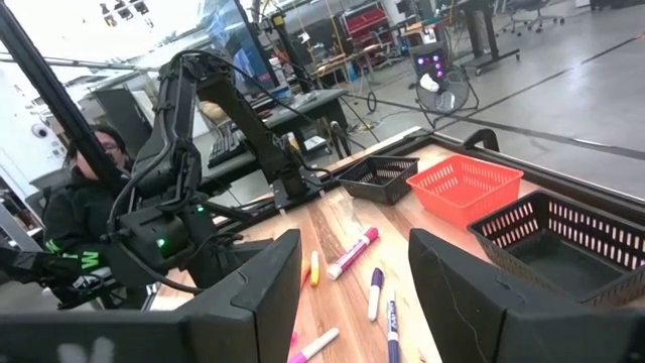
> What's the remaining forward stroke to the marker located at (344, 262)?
341 millimetres.
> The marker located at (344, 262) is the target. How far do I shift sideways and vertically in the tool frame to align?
Right 21 millimetres; down 240 millimetres.
